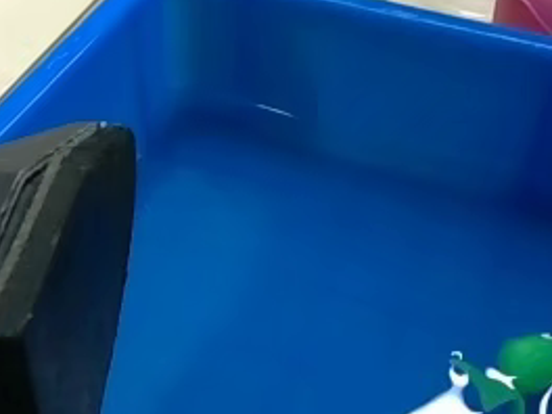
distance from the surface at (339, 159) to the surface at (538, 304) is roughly 9.3 cm
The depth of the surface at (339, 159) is 31.5 cm.
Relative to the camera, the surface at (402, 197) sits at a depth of 30.3 cm.
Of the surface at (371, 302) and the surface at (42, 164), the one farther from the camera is the surface at (371, 302).
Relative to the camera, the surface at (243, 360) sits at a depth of 24.8 cm.
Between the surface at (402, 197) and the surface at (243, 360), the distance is 9.3 cm.
